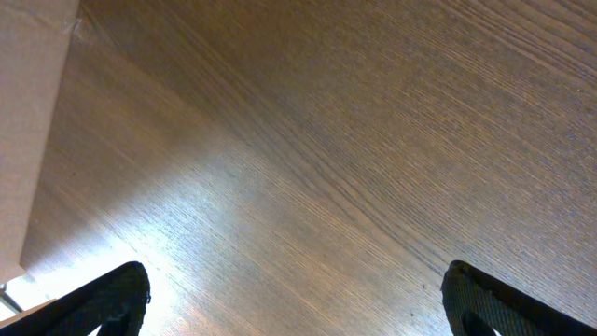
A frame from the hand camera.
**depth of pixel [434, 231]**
9.6 in

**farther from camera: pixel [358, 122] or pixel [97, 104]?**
pixel [97, 104]

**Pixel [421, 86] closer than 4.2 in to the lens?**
no

